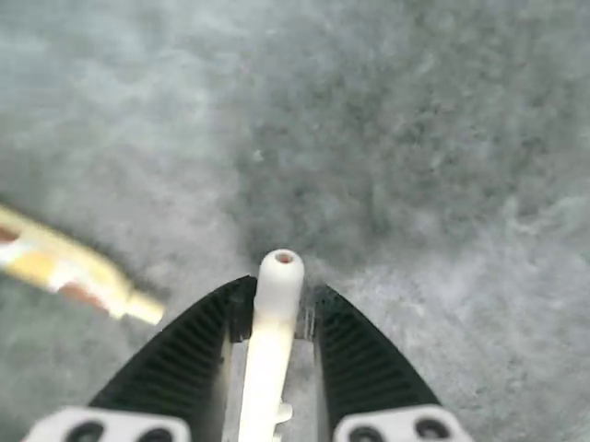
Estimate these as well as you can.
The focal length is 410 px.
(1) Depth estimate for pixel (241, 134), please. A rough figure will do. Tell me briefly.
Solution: Looks like 11 centimetres.
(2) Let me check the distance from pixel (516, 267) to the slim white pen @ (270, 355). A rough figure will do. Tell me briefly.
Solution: Around 8 centimetres, point to point.
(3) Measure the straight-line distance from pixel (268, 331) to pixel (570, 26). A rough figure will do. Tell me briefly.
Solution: Estimated: 11 centimetres.
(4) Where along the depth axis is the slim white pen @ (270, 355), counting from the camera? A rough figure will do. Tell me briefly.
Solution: It's about 12 centimetres away.
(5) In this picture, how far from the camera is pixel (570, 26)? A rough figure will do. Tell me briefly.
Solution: It's roughly 10 centimetres from the lens.
